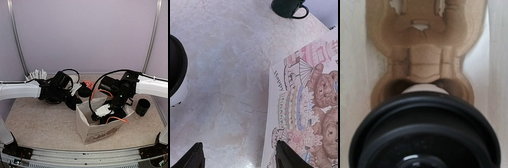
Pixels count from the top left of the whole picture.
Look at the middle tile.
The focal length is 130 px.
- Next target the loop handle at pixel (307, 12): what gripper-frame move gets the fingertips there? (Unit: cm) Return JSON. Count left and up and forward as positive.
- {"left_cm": -20.9, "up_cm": 15.4, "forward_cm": 30.0}
